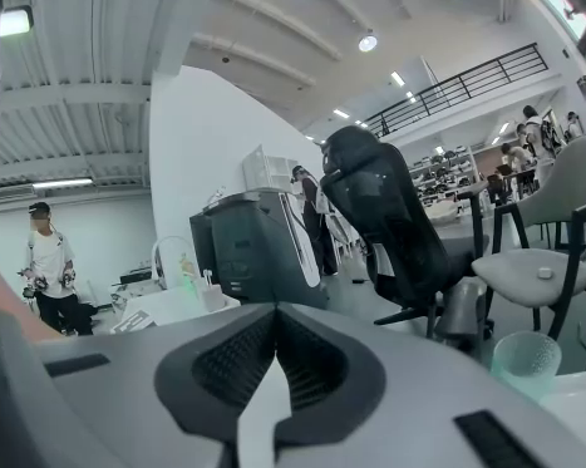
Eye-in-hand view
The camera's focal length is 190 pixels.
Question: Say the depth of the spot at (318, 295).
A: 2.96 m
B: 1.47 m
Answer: B

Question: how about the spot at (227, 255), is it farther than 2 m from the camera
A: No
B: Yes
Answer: A

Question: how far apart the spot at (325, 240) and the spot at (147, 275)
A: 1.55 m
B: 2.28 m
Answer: B

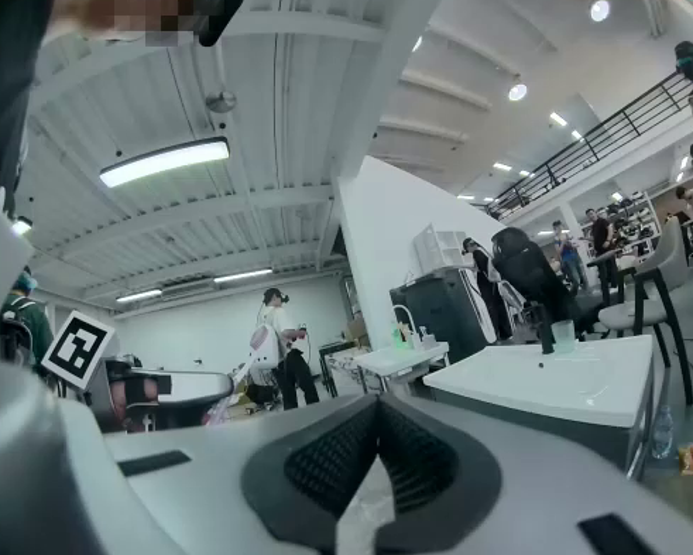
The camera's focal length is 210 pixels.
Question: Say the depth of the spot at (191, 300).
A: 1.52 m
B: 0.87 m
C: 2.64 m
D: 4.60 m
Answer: D

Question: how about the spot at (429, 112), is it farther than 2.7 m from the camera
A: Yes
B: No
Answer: A

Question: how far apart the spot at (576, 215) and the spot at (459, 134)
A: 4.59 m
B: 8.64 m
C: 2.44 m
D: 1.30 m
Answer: A

